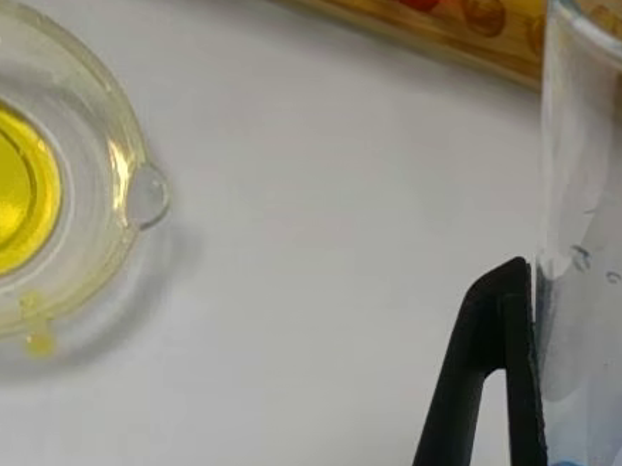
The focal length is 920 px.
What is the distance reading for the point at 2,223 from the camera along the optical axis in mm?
295

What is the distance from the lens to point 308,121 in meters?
0.340

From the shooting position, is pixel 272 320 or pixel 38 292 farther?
pixel 272 320

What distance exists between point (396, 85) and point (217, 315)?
0.110 meters

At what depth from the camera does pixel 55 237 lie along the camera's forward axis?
0.302 m

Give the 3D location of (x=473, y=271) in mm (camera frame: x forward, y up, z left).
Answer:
(360, -15, -65)

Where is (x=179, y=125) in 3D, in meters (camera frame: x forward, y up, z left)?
(0.323, 0.035, 0.041)

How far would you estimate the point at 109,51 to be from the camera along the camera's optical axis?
31.7cm

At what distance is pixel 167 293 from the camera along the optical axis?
31.5 centimetres

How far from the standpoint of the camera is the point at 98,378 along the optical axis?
30.4cm

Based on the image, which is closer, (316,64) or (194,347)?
(194,347)

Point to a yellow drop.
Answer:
[38, 342]

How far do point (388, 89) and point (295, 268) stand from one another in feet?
0.257

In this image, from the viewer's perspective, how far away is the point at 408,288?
34.8 cm

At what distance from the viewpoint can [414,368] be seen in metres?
0.345

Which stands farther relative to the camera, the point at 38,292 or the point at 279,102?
the point at 279,102

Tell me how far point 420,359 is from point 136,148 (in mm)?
125
